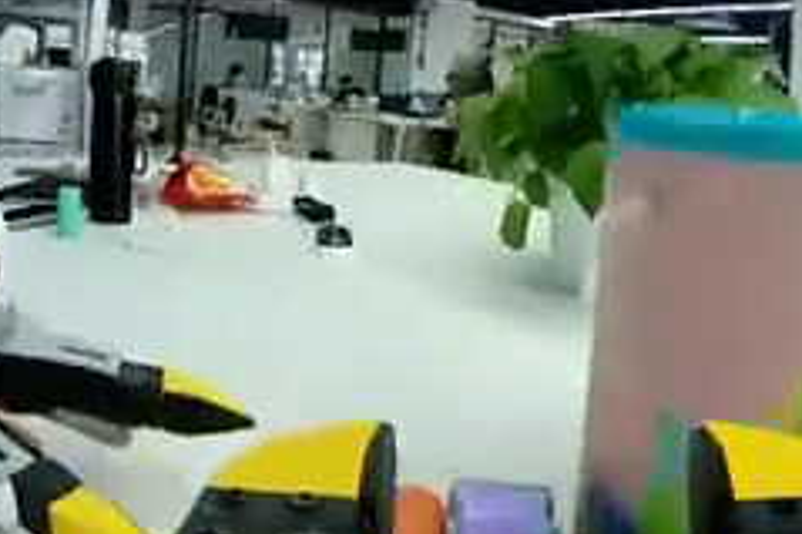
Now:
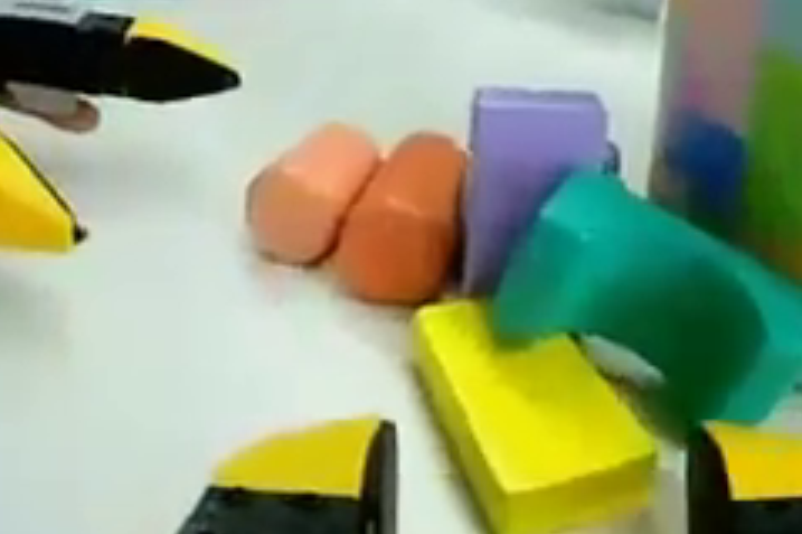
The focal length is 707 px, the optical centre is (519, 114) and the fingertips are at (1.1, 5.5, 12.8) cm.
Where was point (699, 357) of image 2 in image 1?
out of view
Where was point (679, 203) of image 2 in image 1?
out of view
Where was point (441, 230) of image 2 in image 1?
out of view
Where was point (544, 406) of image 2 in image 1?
out of view
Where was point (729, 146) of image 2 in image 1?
[628, 526]
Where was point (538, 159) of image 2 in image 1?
out of view
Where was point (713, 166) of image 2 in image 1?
out of view
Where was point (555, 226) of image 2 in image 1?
out of view
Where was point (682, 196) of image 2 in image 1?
out of view
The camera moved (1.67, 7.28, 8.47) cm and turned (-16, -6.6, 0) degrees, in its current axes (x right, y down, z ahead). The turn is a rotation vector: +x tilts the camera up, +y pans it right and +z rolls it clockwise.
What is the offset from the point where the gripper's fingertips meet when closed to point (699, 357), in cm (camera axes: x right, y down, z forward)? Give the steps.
Match in image 1: out of view, so can't triangulate
Depth ≈ 13.4 cm
Right of the camera ≈ 3.6 cm
Down from the camera ≈ 4.9 cm
Offset = (right, down, depth) - fingertips = (3.6, 4.9, 13.4) - (1.1, 5.5, 12.8) = (2.5, -0.6, 0.6) cm
Between the fingers? maybe
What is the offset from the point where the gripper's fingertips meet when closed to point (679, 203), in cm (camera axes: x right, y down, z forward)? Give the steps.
Match in image 1: out of view, so can't triangulate
Depth ≈ 18.5 cm
Right of the camera = (x - centre x) * depth / focal length = (679 - 519) * 18.5 / 707 = 4.2 cm
Down from the camera = (y - centre y) * depth / focal length = (203 - 114) * 18.5 / 707 = 2.3 cm
Offset = (right, down, depth) - fingertips = (4.2, 2.3, 18.5) - (1.1, 5.5, 12.8) = (3.1, -3.2, 5.7) cm
Between the fingers? no
